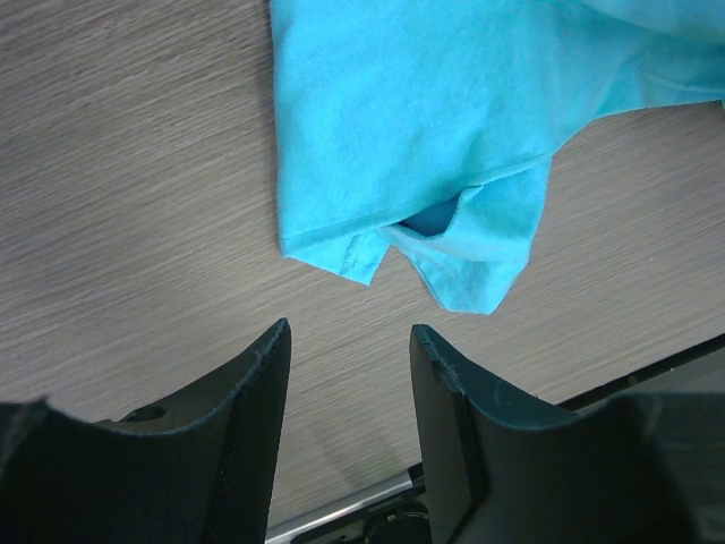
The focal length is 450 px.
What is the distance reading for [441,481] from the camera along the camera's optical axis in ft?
0.311

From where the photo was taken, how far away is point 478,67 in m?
0.210

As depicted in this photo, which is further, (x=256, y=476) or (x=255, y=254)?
(x=255, y=254)

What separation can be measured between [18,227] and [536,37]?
27.2 centimetres

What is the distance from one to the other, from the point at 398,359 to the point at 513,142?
0.173m

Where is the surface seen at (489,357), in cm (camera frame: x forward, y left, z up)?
(34.7, -9.9, -6.5)

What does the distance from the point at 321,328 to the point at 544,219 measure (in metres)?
0.164

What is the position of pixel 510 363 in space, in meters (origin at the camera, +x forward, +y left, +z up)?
(0.356, -0.118, -0.071)

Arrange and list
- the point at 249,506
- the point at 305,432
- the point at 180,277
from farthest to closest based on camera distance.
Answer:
the point at 305,432 → the point at 180,277 → the point at 249,506

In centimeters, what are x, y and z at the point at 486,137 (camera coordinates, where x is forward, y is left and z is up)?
(22.3, -6.2, 6.9)

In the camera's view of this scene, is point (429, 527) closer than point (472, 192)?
No

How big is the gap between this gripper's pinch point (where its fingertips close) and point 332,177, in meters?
0.101

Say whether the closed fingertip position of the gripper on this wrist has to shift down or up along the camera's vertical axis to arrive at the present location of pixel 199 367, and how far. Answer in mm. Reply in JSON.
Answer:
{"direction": "down", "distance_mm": 43}

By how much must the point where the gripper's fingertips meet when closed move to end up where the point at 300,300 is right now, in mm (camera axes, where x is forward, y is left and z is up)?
(134, 37, 1)

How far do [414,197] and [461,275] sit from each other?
0.070 m

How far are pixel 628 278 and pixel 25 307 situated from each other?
0.400 metres

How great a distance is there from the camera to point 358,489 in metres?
0.401

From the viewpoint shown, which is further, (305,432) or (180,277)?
(305,432)

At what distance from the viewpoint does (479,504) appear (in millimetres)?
68

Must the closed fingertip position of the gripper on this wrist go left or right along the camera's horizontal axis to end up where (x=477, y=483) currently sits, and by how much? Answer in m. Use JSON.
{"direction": "right", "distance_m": 0.021}

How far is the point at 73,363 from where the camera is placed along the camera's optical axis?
10.65 inches

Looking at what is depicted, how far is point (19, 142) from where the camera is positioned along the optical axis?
0.205 m

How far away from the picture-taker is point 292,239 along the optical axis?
24.5 centimetres

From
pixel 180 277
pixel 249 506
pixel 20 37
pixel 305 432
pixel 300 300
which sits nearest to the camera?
pixel 249 506

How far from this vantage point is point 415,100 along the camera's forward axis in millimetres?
211

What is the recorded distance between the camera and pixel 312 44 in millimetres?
193

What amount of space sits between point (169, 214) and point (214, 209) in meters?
0.024
